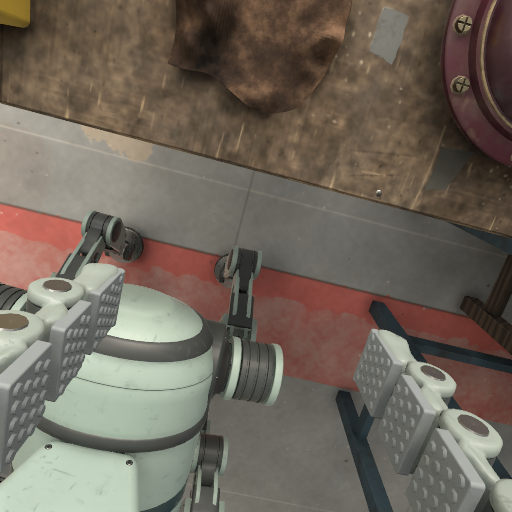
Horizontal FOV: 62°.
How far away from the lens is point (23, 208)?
104.8 centimetres

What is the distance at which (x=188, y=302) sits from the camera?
3.712 feet

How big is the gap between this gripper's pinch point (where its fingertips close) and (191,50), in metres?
0.263

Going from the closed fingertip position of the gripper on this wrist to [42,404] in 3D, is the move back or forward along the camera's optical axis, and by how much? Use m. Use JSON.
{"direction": "back", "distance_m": 0.045}

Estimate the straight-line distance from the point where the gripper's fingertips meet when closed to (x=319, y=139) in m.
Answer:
0.264

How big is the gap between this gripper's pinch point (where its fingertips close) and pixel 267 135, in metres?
0.258

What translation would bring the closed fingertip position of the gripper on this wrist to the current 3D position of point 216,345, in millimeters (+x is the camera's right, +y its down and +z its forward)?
(-51, 95, 442)

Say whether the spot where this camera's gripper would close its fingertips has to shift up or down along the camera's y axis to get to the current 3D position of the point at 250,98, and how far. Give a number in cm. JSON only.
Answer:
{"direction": "up", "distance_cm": 15.7}

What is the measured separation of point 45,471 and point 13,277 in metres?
0.766

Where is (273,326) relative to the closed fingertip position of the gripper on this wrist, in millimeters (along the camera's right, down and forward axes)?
(52, 163, 1009)

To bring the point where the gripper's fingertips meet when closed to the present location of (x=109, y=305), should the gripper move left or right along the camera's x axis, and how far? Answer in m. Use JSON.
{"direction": "left", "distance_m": 0.045}

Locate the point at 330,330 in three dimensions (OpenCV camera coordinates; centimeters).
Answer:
(20.4, 20.4, 116.2)

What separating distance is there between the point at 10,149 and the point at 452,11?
3.305 ft

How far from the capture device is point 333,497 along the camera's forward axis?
1343 mm

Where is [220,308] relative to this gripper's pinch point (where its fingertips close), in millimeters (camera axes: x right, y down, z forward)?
(-91, 112, 991)

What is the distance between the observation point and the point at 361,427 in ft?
3.375

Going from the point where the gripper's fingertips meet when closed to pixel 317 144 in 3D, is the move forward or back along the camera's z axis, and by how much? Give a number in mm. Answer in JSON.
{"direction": "forward", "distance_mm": 223}

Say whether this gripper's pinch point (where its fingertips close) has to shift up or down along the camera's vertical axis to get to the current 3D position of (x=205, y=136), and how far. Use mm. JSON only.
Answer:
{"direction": "up", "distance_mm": 132}

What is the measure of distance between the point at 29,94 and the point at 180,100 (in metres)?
0.126

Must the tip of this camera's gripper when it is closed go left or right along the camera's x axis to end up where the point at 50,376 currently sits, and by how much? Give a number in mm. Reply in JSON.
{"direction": "left", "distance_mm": 48}
